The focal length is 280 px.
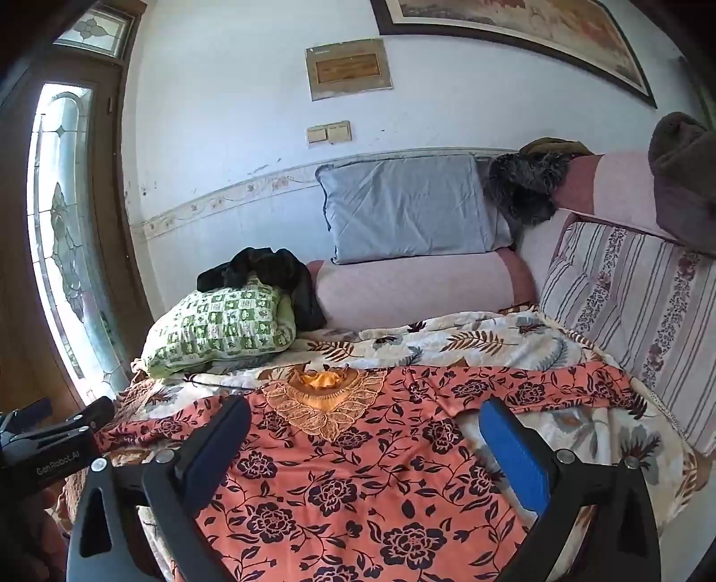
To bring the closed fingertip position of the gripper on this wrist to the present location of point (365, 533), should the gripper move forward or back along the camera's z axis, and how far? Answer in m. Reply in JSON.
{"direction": "forward", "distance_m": 0.144}

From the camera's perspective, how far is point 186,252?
1.069 metres

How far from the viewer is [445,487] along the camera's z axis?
0.328m

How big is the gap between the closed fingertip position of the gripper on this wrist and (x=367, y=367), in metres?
0.531

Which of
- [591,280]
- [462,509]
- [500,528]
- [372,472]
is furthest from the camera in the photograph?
[591,280]

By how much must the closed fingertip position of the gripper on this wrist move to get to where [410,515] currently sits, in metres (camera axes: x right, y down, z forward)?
(0.062, 0.229, 0.163)

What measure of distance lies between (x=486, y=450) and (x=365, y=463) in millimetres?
199

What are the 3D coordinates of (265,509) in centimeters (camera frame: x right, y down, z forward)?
(-14.3, 28.4, 31.1)

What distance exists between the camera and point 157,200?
97.1cm

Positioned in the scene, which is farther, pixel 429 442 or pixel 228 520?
pixel 429 442

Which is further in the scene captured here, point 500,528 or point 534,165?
point 534,165

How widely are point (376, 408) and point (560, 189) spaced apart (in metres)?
0.914

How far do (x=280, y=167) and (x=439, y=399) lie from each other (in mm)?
986

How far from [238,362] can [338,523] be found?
570 millimetres

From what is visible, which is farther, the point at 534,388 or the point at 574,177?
the point at 574,177

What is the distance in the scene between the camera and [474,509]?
0.913 ft

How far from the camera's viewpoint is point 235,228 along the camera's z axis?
3.376ft

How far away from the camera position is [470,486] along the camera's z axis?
317 mm

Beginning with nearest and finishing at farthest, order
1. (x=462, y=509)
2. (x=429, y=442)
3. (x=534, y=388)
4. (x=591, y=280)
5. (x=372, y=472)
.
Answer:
(x=462, y=509)
(x=372, y=472)
(x=429, y=442)
(x=534, y=388)
(x=591, y=280)

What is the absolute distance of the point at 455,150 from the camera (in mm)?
880

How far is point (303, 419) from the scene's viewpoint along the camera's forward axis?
1.669 feet

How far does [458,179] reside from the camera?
0.845 meters

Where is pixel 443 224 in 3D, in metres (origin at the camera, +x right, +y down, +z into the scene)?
(0.272, -0.307, 0.870)

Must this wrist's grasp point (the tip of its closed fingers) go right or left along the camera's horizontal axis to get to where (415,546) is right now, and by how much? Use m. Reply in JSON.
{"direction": "right", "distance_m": 0.063}

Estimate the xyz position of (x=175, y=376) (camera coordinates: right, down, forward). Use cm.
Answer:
(-56.6, 18.4, 67.7)

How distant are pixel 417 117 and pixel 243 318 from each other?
3.136 feet

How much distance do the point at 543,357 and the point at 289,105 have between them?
4.042 ft
